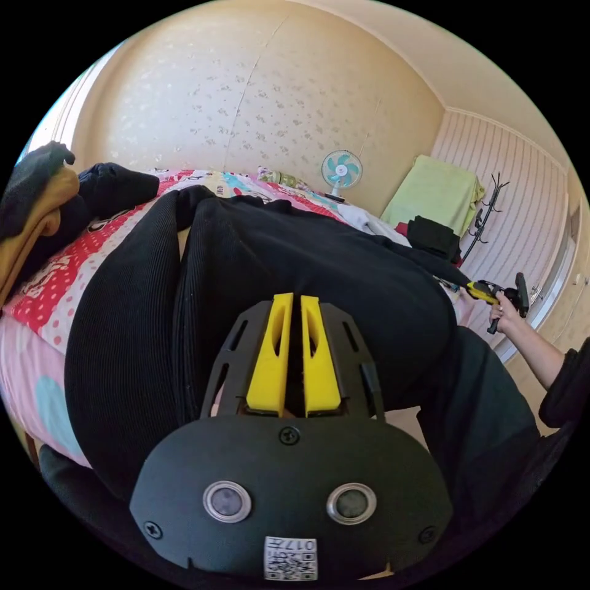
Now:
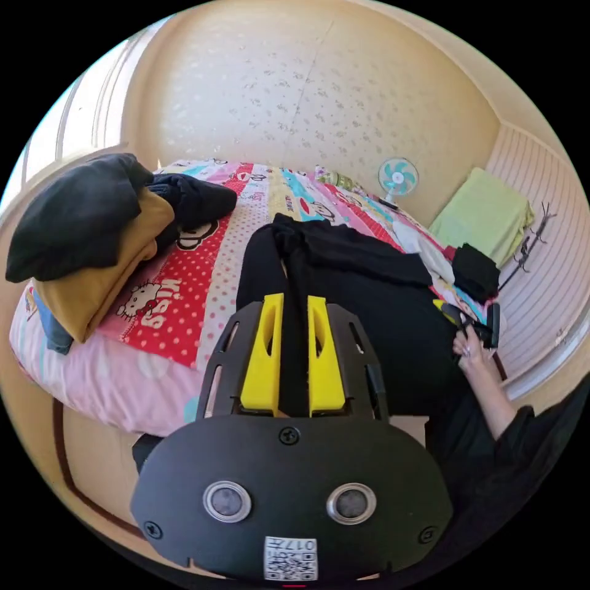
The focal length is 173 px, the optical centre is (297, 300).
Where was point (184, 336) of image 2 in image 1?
[47, 303]
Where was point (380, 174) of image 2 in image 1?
[323, 170]
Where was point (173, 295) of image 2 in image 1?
[60, 267]
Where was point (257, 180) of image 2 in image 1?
[193, 179]
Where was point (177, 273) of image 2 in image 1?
[75, 251]
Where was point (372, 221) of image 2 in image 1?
[315, 205]
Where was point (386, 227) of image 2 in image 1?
[331, 209]
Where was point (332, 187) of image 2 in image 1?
[275, 184]
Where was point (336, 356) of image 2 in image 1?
moved
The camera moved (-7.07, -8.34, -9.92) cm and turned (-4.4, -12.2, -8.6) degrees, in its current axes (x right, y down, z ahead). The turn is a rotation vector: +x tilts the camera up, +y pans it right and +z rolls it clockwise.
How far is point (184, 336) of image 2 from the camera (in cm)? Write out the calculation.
Match in image 1: (47, 303)
Lens distortion: too large to triangulate
Depth ≈ 19.3 cm
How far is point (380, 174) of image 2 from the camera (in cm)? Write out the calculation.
Match in image 1: (323, 170)
Lens distortion: too large to triangulate
Depth ≈ 125.2 cm
